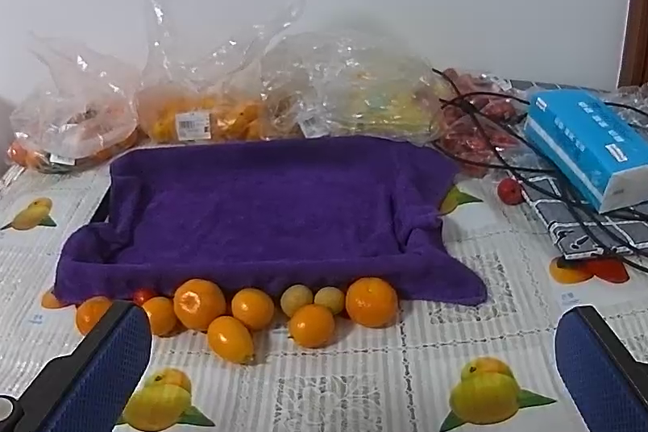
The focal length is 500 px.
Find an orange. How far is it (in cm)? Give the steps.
Location: (368, 301)
Endpoints: (345, 302), (397, 302)
Span in pixels = 397 − 345 = 52 px
Physical span ≈ 4.1 cm
Depth = focal length × physical span / span in pixels = 500 × 4.1 / 52 = 39.4 cm
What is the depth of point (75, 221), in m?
0.516
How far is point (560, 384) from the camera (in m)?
0.323
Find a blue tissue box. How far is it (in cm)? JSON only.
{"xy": [601, 155], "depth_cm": 45.0}
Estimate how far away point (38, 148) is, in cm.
57.1
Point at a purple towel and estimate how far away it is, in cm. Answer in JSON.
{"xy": [284, 213], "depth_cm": 50.8}
